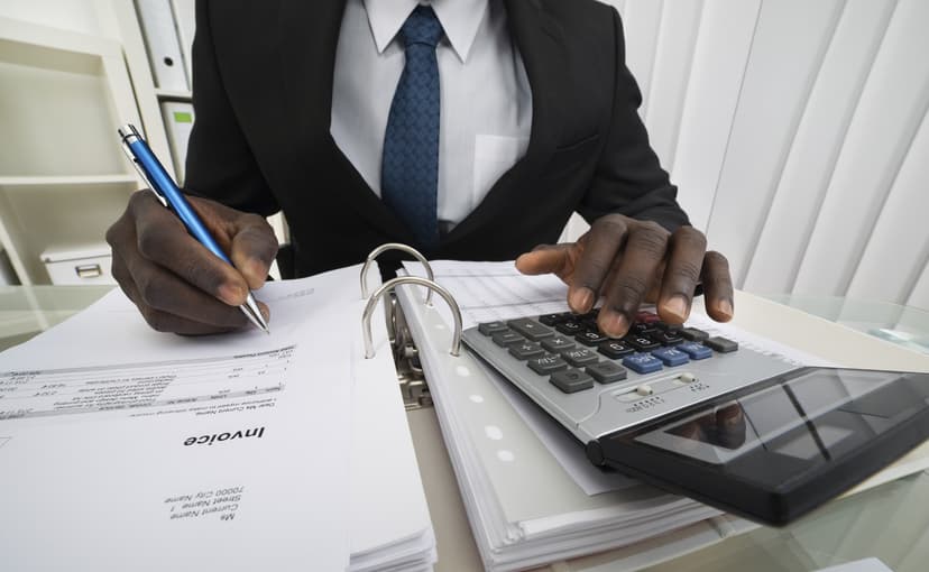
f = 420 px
- Guess the length of the blue ballpoint pen @ column 177, row 206.
1. 136 mm
2. 93 mm
- 1
- From this photo, how wide is the blue ballpoint pen @ column 177, row 206?
- 10 mm
- the silver calculator or the pen clip nearer to camera
1. the silver calculator
2. the pen clip
- 1
